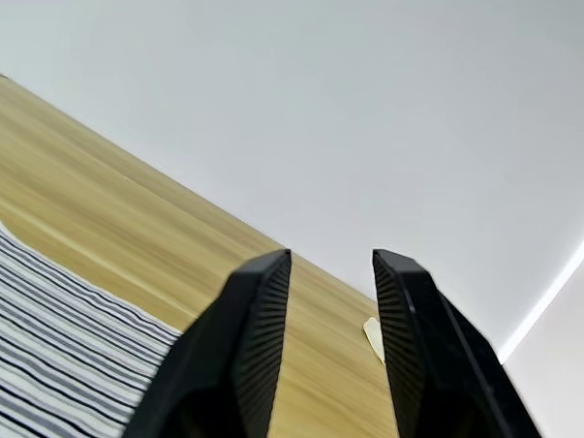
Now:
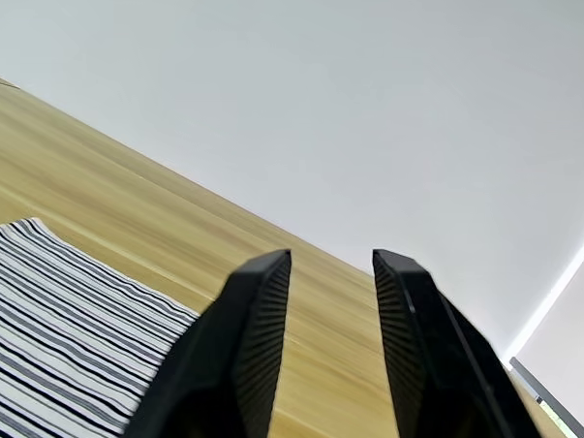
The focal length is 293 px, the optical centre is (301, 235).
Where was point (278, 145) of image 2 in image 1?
[269, 154]
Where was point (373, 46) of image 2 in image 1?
[369, 63]
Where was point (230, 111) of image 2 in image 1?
[222, 117]
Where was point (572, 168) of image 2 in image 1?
[557, 195]
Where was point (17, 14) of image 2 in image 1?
[13, 4]
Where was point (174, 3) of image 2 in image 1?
[173, 5]
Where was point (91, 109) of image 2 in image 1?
[81, 104]
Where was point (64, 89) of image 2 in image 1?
[54, 83]
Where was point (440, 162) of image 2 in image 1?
[428, 181]
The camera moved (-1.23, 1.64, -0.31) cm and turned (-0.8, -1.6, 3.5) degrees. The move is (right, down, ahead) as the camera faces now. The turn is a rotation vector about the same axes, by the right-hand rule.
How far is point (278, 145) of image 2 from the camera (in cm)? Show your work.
Same point in image 1: (269, 154)
Lens distortion: small
Corrected for the turn = (269, 154) rotated by (0.8, 1.6, -3.5) degrees = (272, 152)
Disparity in y = 152 − 145 = 7 px, too small to triangulate
Depth ≈ 68.1 cm
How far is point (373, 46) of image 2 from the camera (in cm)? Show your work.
Same point in image 1: (369, 63)
Lens distortion: small
Corrected for the turn = (369, 63) rotated by (0.8, 1.6, -3.5) degrees = (367, 52)
Disparity in x = 367 − 373 = -6 px, too small to triangulate
Depth ≈ 63.0 cm
